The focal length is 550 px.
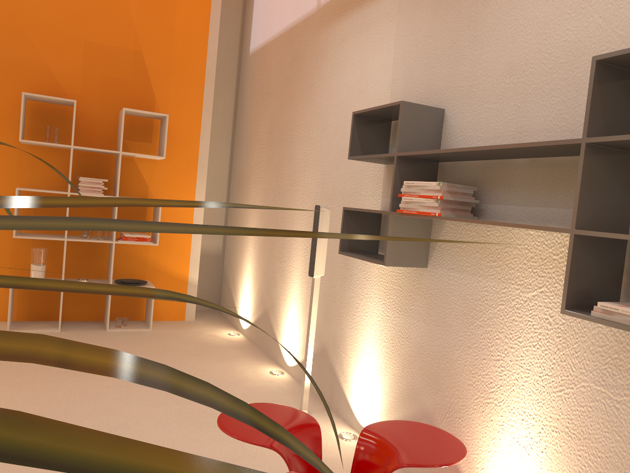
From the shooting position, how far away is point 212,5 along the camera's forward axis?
543 cm

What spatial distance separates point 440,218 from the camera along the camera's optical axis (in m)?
2.26

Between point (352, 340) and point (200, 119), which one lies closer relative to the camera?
point (352, 340)

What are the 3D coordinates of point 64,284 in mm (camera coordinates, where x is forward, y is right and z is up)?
(321, -147, -28)

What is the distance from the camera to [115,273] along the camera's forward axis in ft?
17.3

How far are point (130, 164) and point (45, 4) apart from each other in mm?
1541

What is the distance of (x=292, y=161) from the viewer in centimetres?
442

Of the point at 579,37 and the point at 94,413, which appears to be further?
the point at 94,413

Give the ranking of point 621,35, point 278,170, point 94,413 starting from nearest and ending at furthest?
1. point 621,35
2. point 94,413
3. point 278,170

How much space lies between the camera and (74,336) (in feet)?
15.3

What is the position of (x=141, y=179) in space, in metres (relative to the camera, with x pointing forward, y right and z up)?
(5.30, -1.68, 0.55)

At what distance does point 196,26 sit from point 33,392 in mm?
3678

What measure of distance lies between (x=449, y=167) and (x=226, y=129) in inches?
155

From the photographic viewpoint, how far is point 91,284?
0.33 m

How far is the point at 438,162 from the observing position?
270cm

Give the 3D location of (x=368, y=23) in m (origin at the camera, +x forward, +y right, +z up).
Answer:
(3.42, 0.34, 1.34)

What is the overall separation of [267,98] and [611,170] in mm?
3762

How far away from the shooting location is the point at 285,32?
474cm

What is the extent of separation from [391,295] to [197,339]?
98.9 inches

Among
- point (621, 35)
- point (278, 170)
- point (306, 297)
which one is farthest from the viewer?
point (278, 170)

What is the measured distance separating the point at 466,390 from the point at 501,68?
4.64 ft

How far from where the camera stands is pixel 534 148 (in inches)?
74.5

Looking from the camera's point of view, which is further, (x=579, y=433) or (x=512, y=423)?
(x=512, y=423)
